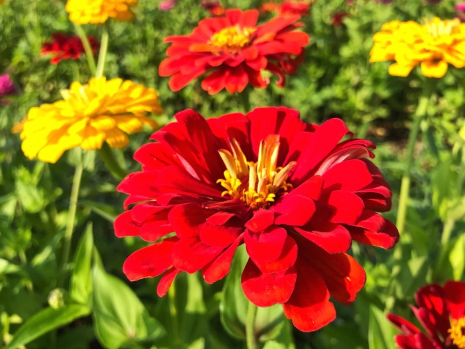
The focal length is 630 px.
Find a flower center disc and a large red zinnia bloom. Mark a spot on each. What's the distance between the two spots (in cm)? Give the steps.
Flower center disc: at (255, 174), depth: about 21.2 cm
Large red zinnia bloom: at (257, 209), depth: about 21.2 cm
Difference in the image plane: about 1.2 cm
Depth difference = 21.2 - 21.2 = 0.0 cm
Distance = sqrt(difference in the image plane^2 + depth difference^2) = sqrt(1.2^2 + 0.0^2) = 1.2 cm
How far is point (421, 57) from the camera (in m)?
0.257
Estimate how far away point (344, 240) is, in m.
0.182
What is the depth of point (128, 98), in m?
0.275
